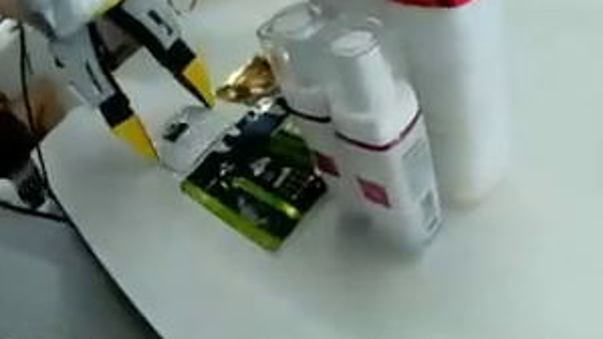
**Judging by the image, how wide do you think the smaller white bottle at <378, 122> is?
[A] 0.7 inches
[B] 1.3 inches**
B

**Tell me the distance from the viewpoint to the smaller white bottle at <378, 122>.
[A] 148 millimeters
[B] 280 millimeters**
A

